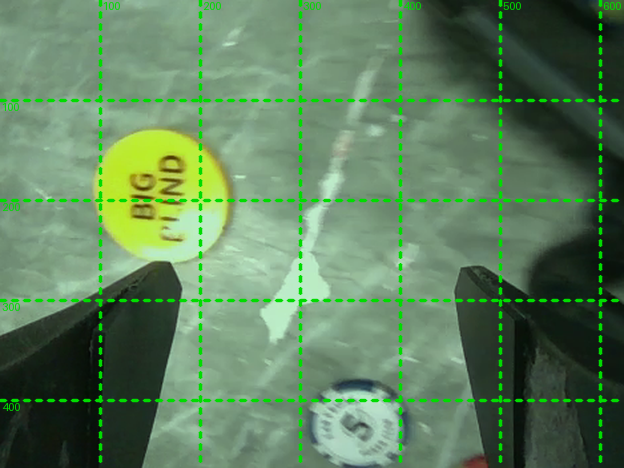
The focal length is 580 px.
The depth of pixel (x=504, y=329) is 4.1 inches.
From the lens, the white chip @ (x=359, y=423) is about 9.2 inches away.
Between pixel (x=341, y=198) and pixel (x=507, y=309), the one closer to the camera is pixel (x=507, y=309).
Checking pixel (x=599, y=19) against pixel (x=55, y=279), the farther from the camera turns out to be pixel (x=55, y=279).
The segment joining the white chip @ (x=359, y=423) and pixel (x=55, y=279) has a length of 5.3 inches.
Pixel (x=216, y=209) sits 8.4 inches from the camera.
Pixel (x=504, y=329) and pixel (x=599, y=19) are 3.1 inches apart.
